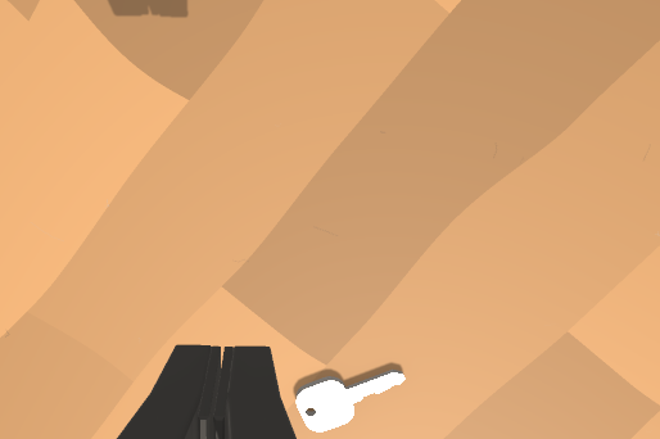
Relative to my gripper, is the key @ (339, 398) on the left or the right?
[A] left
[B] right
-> B
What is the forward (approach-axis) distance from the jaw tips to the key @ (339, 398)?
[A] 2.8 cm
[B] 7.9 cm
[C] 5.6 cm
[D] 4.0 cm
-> B
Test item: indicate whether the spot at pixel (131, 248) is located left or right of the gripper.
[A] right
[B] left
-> B
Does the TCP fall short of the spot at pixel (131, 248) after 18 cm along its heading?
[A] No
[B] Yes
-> A
